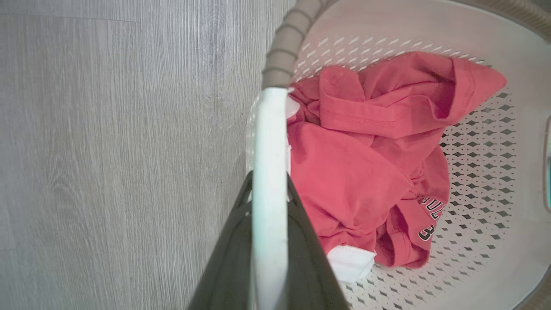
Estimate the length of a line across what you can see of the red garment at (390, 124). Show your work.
Actual span ≈ 17.3 cm
Edge pixels: (363, 248), (406, 54)
Span in pixels = √((406 - 363)² + (248 - 54)²) = 199 px
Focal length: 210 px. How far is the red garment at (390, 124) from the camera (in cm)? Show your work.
Distance = focal length · actual span / span in pixels = 210 · 17.3 / 199 = 18.3 cm
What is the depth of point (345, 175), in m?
0.172
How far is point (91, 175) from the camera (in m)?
0.285
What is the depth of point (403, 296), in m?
0.176
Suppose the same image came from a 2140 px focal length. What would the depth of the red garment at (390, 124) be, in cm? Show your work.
Distance = focal length · actual span / span in pixels = 2140 · 17.3 / 199 = 186.0 cm
